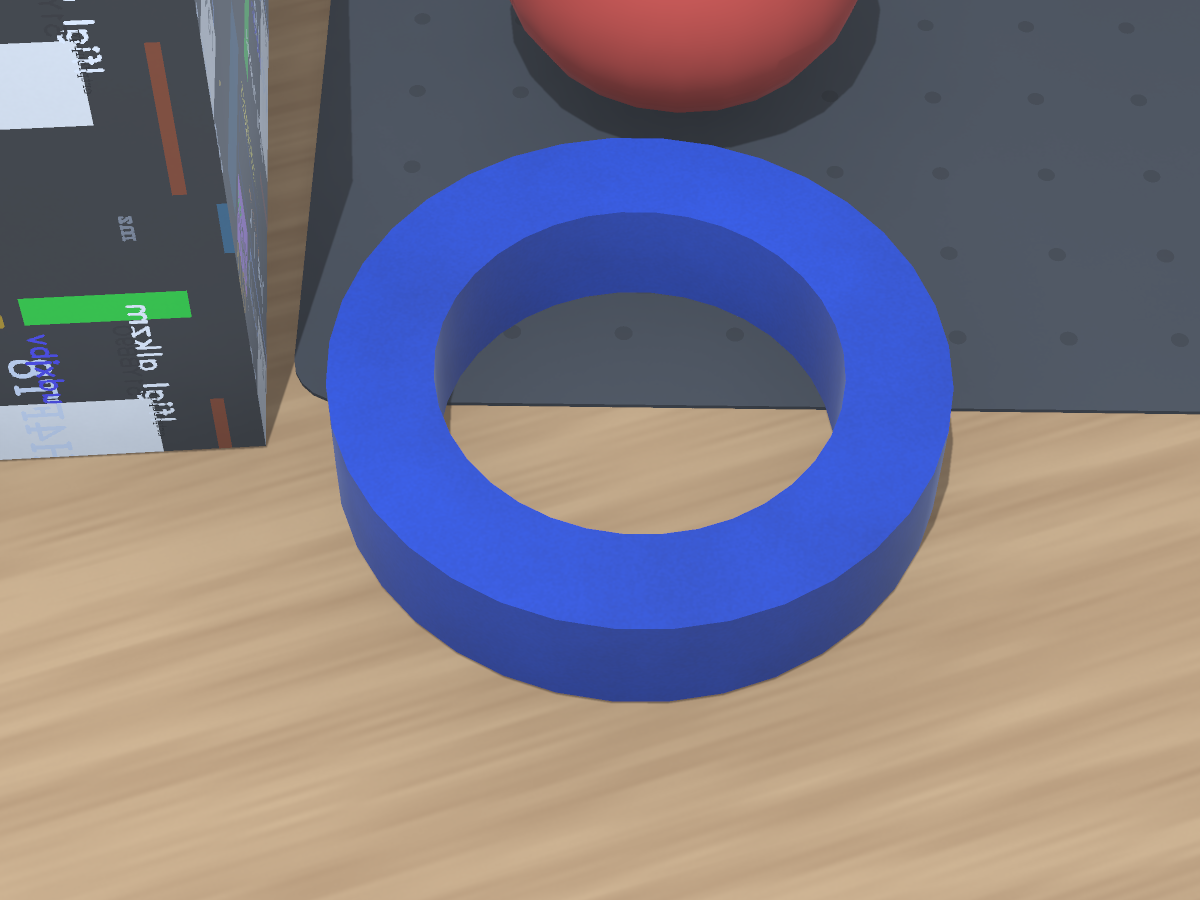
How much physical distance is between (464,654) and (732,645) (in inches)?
1.98

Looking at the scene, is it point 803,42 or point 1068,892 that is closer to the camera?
point 1068,892

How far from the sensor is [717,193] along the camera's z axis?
1.590ft

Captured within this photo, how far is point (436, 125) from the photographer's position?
52.8 cm

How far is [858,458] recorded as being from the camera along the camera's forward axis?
0.447 metres

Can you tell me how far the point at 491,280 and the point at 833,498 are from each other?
0.274ft

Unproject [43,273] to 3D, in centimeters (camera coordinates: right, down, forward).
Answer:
(-9.7, -3.1, 43.3)

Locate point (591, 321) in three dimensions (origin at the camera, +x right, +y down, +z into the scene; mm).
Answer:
(-2, -26, 496)

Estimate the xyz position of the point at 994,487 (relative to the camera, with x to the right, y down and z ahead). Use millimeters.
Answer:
(75, 7, 474)

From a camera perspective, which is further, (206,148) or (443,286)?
(443,286)

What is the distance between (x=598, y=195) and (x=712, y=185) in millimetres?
22

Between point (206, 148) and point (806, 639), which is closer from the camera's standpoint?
point (206, 148)

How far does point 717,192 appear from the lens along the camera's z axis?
485mm

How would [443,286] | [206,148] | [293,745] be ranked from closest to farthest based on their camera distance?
[206,148]
[293,745]
[443,286]

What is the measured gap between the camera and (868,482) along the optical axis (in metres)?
0.444

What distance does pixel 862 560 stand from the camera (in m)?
0.434

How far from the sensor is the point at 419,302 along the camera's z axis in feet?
1.533

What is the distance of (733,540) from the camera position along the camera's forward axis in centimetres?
43.6

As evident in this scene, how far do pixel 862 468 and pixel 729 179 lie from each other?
0.240 ft

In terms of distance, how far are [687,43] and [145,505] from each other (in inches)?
5.42

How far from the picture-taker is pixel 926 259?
507 mm

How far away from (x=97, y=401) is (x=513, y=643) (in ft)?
0.304

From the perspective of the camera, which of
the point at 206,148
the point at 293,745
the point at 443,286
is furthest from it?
the point at 443,286
